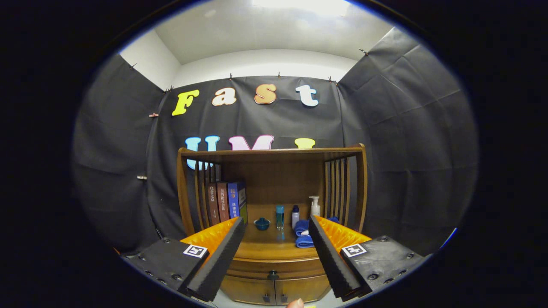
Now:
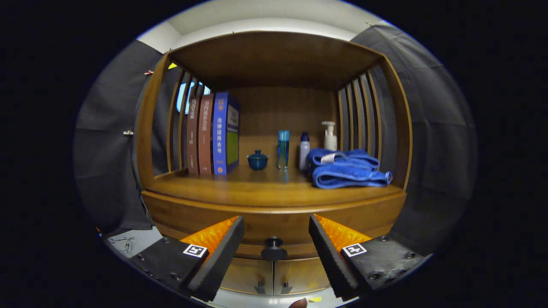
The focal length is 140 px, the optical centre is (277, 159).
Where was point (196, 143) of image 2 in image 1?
[218, 217]
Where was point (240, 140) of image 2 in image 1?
[248, 207]
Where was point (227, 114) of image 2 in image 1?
[238, 198]
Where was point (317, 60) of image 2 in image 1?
[303, 157]
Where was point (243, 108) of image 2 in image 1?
[248, 182]
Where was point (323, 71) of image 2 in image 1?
[309, 159]
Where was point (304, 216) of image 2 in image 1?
[287, 267]
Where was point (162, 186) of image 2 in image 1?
hidden
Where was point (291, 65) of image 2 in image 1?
[283, 159]
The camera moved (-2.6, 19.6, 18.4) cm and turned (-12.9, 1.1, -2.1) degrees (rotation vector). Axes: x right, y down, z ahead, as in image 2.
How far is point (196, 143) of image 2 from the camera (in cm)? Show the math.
Same point in image 1: (218, 217)
Lens distortion: too large to triangulate
Depth ≈ 34.3 cm
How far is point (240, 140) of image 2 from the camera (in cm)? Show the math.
Same point in image 1: (248, 207)
Lens distortion: too large to triangulate
Depth ≈ 51.2 cm
